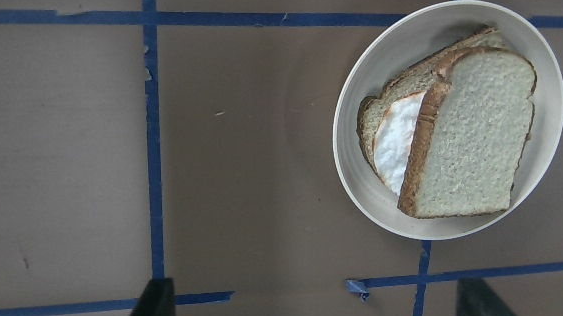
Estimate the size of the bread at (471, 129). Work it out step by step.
Real size ≈ 13.3 cm
Endpoints: (452, 215), (490, 48)
Apparent size = √((490 − 452)² + (215 − 48)²) = 171 px
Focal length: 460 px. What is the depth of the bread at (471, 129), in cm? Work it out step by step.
Distance = focal length × real size ÷ apparent size = 460 × 13.3 ÷ 171 = 35.8 cm
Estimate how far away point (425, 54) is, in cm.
37.9
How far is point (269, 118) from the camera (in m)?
0.375
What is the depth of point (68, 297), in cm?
38.6
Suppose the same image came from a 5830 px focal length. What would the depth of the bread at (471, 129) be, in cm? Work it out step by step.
Distance = focal length × real size ÷ apparent size = 5830 × 13.3 ÷ 171 = 453.4 cm
